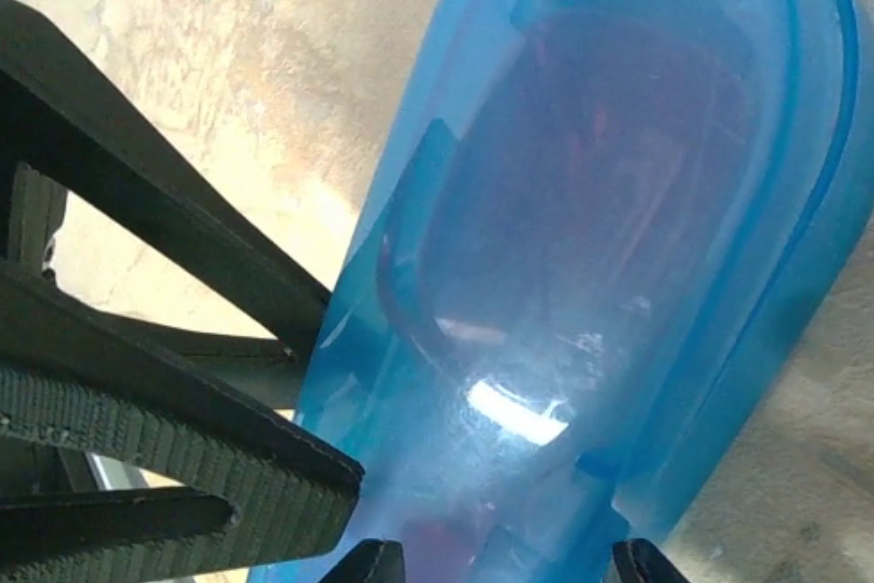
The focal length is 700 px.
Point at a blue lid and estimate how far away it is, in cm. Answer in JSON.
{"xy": [622, 190], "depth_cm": 8.0}
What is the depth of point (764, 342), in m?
0.095
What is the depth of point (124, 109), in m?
0.107
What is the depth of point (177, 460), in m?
0.080
